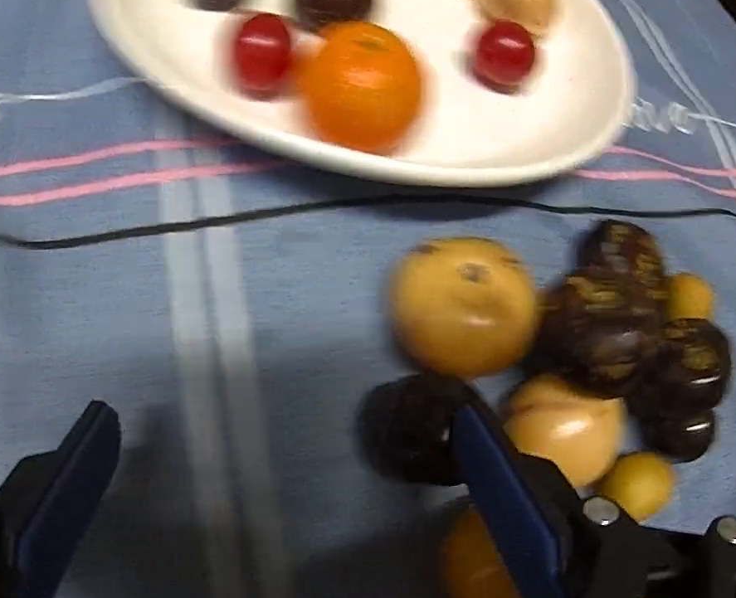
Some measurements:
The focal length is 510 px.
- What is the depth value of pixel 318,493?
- I'd estimate 142 millimeters.
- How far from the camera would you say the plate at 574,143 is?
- It's roughly 181 millimeters from the lens.
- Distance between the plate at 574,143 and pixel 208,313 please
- 149 millimeters or so.
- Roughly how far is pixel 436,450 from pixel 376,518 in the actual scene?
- Roughly 33 millimeters.
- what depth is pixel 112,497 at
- Pixel 112,497 sits about 124 millimeters away.
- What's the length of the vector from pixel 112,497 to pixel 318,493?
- They're about 60 millimeters apart.
